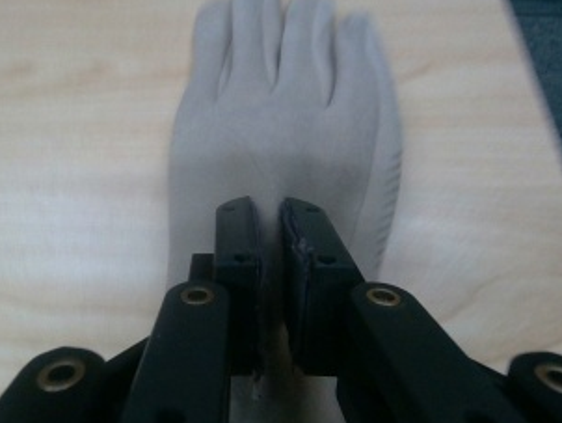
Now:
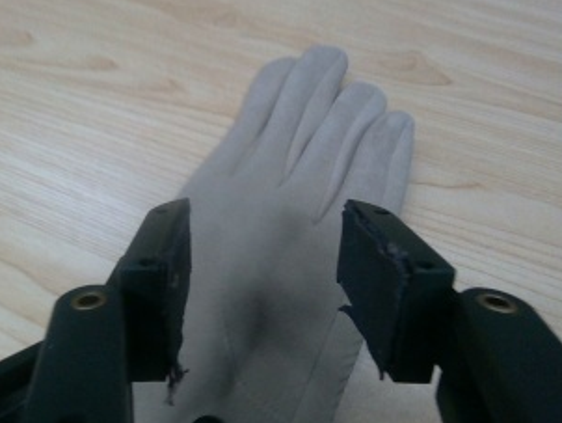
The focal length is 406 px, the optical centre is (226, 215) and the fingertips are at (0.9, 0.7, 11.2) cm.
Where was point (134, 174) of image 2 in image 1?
[93, 164]
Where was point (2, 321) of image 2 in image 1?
[6, 355]
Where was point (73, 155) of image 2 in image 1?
[22, 168]
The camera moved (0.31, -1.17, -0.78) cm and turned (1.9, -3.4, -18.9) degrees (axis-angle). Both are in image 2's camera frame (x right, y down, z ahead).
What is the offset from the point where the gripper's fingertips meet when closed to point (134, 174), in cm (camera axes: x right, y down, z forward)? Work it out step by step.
Match in image 1: (93, 164)
Lens distortion: small
With the camera's turn undone = (93, 164) rotated by (-1.9, 3.4, 18.9) degrees = (140, 143)
Disparity in y = 143 - 174 = -31 px
Pixels from centre = 143 - 215 = -72 px
Depth = (focal length * move down - pixels from centre * move ahead) / disparity = (406 * (-1.17) - (-72) * (-0.78)) / (-31) = (-475.02 - 56.16) / (-31) = -531.18 / (-31) = 17.1 cm
Right of the camera = (x - centre x) * depth / focal length = (134 - 226) * 17.1 / 406 = -3.9 cm
Down from the camera = (y - centre y) * depth / focal length = (174 - 215) * 17.1 / 406 = -1.7 cm
Offset = (right, down, depth) - fingertips = (-3.9, -1.7, 17.1) - (0.9, 0.7, 11.2) = (-4.8, -2.4, 5.9) cm
Would closing now pinch that exact spot? no
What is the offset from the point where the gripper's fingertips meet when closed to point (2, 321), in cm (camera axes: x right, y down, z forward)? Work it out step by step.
Match in image 1: (6, 355)
Lens distortion: small
With the camera's turn undone = (6, 355) rotated by (-1.9, 3.4, 18.9) degrees = (0, 292)
Disparity in y = 292 - 321 = -29 px
Pixels from centre = 292 - 215 = 77 px
Depth = (focal length * move down - pixels from centre * move ahead) / disparity = (406 * (-1.17) - 77 * (-0.78)) / (-29) = (-475.02 - (-60.06)) / (-29) = -414.96 / (-29) = 14.3 cm
Right of the camera = (x - centre x) * depth / focal length = (2 - 226) * 14.3 / 406 = -7.9 cm
Down from the camera = (y - centre y) * depth / focal length = (321 - 215) * 14.3 / 406 = 3.7 cm
Offset = (right, down, depth) - fingertips = (-7.9, 3.7, 14.3) - (0.9, 0.7, 11.2) = (-8.8, 3.0, 3.1) cm
Would closing now pinch that exact spot? no
